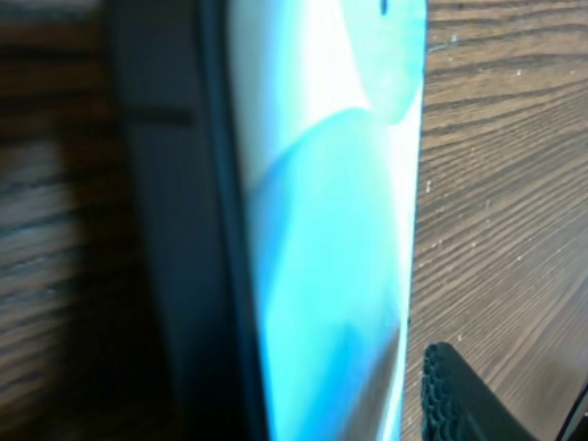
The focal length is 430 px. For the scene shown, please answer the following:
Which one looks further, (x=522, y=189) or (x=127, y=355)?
(x=522, y=189)

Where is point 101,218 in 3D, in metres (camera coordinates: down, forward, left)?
(0.000, 0.066, 0.028)

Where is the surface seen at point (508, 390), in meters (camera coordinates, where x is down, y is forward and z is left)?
(0.085, 0.204, -0.107)

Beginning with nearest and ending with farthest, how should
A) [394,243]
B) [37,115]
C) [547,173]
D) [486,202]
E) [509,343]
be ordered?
[37,115] → [394,243] → [486,202] → [547,173] → [509,343]

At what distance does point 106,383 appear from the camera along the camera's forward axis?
0.075m

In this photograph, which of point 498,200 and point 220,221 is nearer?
point 220,221

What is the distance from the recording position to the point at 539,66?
12.8 centimetres

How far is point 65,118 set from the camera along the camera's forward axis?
59 mm

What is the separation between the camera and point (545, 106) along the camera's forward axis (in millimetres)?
139

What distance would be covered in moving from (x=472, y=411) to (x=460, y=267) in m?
0.071

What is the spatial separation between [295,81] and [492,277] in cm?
12.2

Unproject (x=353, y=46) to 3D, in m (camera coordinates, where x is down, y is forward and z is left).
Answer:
(-0.029, 0.071, -0.010)

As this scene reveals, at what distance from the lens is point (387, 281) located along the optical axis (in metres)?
0.093

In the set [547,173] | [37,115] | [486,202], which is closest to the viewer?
[37,115]

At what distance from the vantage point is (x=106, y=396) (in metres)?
0.075

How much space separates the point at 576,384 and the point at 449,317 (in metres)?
0.242

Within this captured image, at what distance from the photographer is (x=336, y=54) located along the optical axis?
0.070 meters

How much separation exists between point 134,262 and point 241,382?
0.089 feet

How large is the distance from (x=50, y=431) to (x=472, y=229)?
11.7cm

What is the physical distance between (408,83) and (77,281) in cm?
6.7

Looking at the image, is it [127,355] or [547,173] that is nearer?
[127,355]

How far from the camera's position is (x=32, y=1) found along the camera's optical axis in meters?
0.054

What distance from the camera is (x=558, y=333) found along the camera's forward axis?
0.230m
